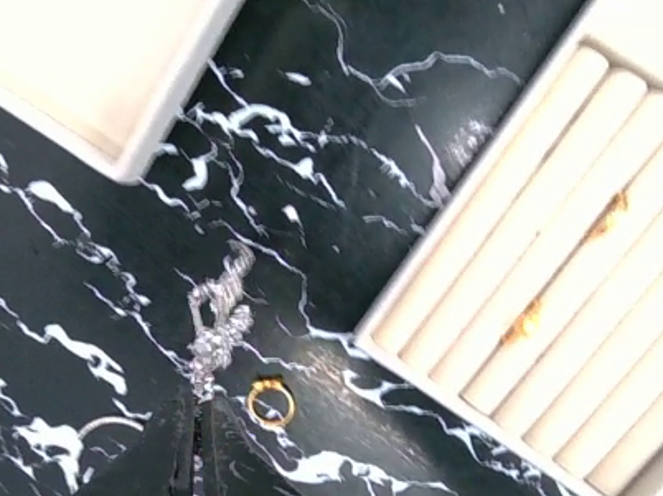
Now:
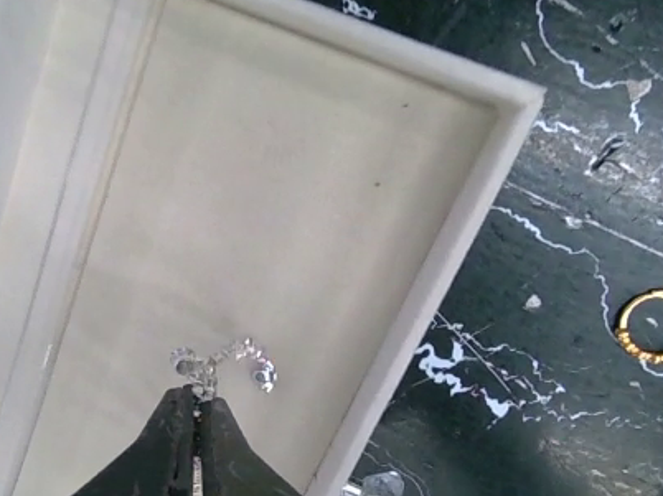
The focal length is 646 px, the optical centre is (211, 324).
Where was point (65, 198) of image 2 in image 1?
out of view
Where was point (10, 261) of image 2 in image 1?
out of view
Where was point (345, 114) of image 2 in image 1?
out of view
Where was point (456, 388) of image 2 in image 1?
out of view
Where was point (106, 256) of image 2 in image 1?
out of view
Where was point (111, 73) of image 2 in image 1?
out of view
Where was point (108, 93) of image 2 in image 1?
out of view
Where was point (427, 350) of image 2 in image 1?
out of view
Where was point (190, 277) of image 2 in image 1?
out of view
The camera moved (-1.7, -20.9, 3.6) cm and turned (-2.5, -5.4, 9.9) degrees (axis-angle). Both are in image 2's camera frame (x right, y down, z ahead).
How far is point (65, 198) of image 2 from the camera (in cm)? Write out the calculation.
In image 1: out of view, so can't triangulate
Depth by eye ≈ 19.8 cm
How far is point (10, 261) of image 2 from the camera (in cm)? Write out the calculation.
In image 1: out of view, so can't triangulate
Depth by eye ≈ 21.0 cm
